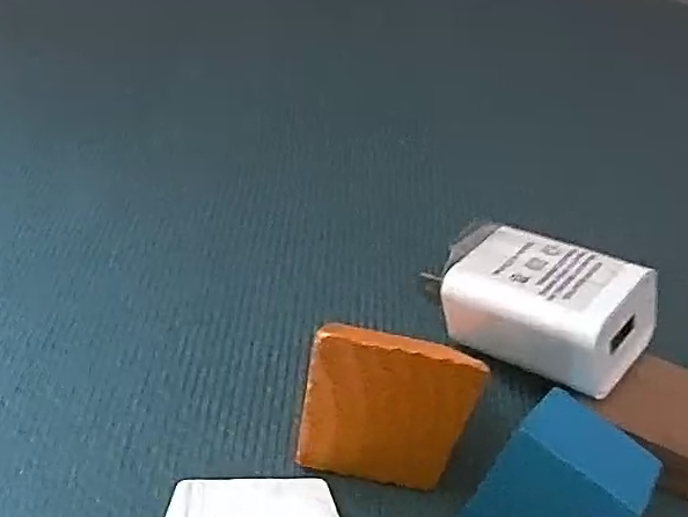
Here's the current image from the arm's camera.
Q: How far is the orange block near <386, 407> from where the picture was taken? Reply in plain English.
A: Seen from the camera, the orange block near <386, 407> lies at a depth of 127 mm.
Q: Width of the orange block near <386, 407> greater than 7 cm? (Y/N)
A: N
